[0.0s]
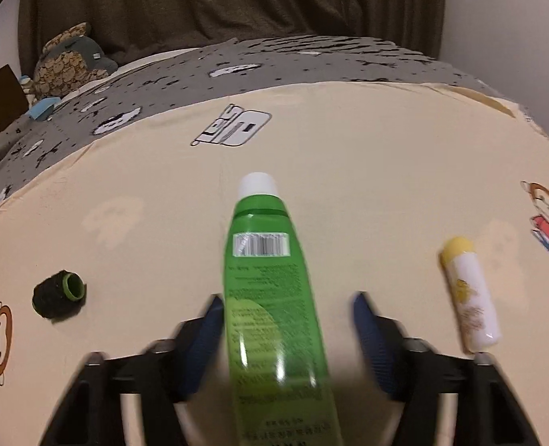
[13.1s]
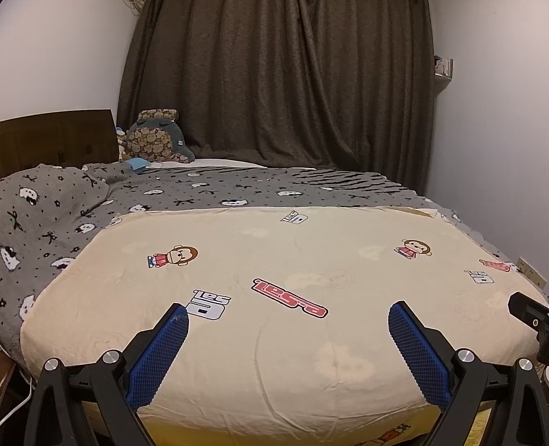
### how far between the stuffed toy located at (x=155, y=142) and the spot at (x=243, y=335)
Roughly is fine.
1688 mm

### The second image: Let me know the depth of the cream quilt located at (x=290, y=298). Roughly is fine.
404 mm

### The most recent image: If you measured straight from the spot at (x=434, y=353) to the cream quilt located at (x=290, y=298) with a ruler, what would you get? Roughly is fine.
353 mm

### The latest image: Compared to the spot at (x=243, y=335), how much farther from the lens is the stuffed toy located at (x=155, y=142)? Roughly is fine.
1267 mm

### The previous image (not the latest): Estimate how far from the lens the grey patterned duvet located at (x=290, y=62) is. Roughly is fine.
403 mm

